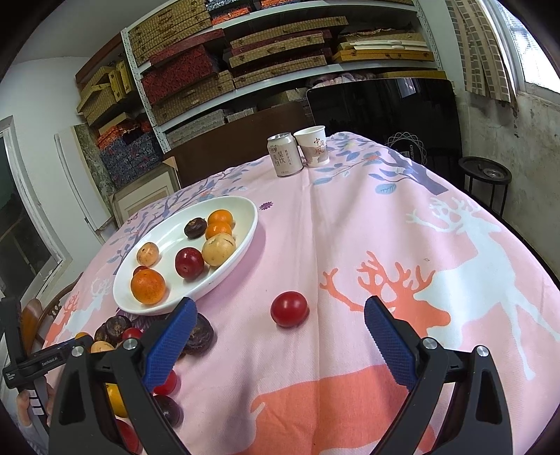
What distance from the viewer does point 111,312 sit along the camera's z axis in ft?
0.859

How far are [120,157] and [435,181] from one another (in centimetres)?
178.9

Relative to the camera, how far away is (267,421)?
10.8 centimetres

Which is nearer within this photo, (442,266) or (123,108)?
(442,266)

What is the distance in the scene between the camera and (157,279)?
0.753ft

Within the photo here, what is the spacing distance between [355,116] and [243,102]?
2.200ft

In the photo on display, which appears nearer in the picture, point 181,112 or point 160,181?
point 181,112

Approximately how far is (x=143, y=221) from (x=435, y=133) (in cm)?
150.7

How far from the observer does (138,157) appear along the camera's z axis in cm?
121.1

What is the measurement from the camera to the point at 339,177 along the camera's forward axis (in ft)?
1.211

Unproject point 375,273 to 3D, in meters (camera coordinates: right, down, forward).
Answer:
(0.086, 0.031, 0.183)

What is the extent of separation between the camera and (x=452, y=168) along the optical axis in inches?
39.65

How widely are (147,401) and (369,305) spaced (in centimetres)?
10.8

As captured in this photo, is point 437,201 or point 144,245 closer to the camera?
point 437,201

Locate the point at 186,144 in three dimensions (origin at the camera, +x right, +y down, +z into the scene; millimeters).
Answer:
(-569, -568, 1121)

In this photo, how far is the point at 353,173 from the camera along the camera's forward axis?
355 millimetres

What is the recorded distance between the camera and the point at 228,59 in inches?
33.87
